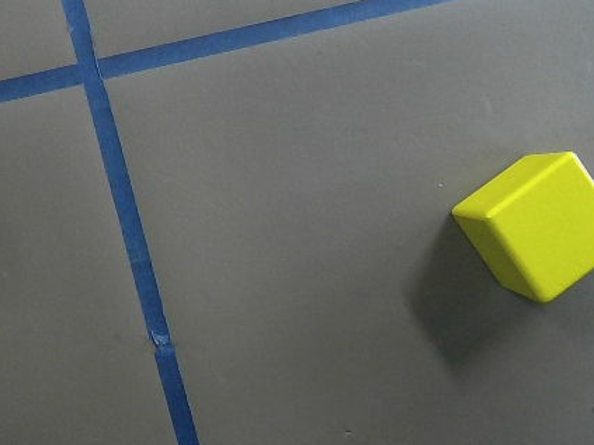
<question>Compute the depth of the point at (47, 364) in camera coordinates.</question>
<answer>12.4 inches from the camera.</answer>
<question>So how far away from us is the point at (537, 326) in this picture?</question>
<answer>13.2 inches, roughly.</answer>
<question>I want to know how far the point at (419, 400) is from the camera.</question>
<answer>The camera is 13.1 inches from the point at (419, 400).</answer>
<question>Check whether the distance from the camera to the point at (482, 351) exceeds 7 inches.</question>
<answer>yes</answer>
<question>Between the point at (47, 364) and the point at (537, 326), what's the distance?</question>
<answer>It comes to 9.5 inches.</answer>
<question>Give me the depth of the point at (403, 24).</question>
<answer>12.5 inches from the camera.</answer>
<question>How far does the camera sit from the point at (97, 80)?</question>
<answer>It's roughly 12.1 inches from the lens.</answer>
